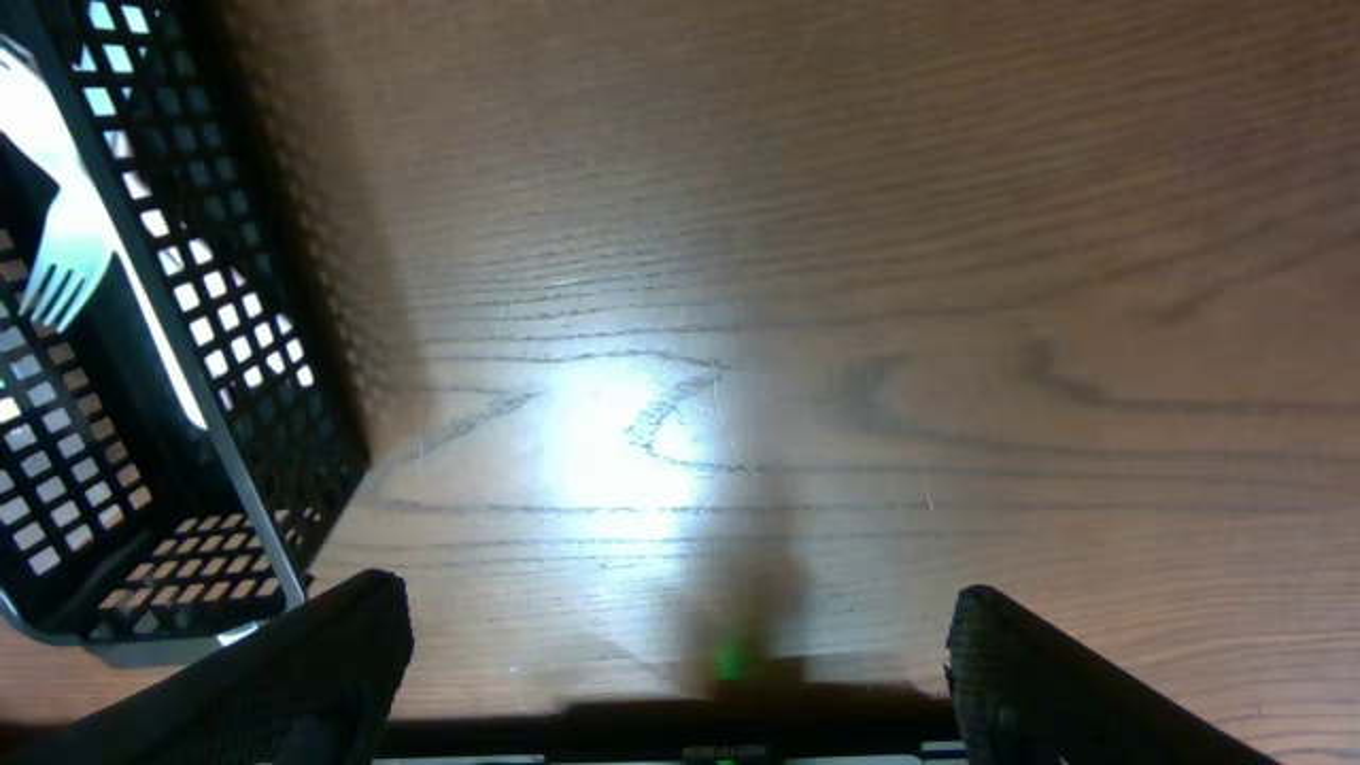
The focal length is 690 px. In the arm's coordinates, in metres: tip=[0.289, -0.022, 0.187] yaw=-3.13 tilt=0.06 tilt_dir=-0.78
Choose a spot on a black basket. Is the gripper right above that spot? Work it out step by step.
Black basket: pixel (166, 517)
Spot straight below the gripper: (699, 280)
Error right in the image ≈ -0.252 m
Error up in the image ≈ -0.117 m
Image right, in the arm's axes = (cos(yaw), sin(yaw)) = (cos(-3.13), sin(-3.13)) = (-1.000, -0.012)
Image up, in the arm's axes = (-sin(yaw), cos(yaw)) = (0.012, -1.000)
Move = error right · image right + error up · image up = -0.252 · (-1.000, -0.012) + (-0.117) · (0.012, -1.000) = (0.251, 0.120) m
New position = tip + move = (0.289, -0.022) + (0.251, 0.120) = (0.540, 0.098) m
Length of the move = √(0.251² + 0.120²) = 0.278 m
Lined up (within 0.02 m)? 0.278 ≥ 0.02, so no
